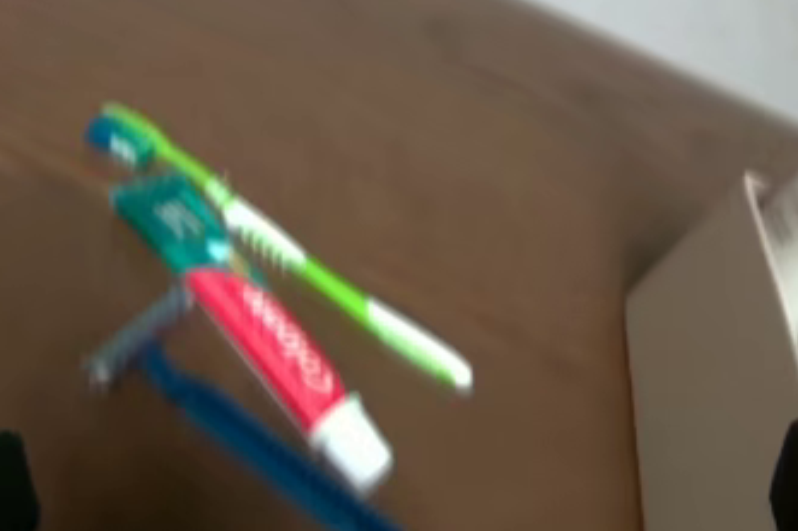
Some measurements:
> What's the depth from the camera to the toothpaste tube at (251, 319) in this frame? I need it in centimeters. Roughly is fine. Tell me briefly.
27 cm, roughly.
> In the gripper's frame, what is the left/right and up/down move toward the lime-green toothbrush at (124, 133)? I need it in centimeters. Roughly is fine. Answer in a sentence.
It's 11 cm to the left and 5 cm down in the gripper's frame.
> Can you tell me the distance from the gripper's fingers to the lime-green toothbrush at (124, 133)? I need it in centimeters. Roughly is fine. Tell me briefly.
approx 26 cm
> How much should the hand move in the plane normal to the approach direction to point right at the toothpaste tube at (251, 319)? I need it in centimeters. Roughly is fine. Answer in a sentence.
Move the gripper 5 cm to the left and 9 cm down.
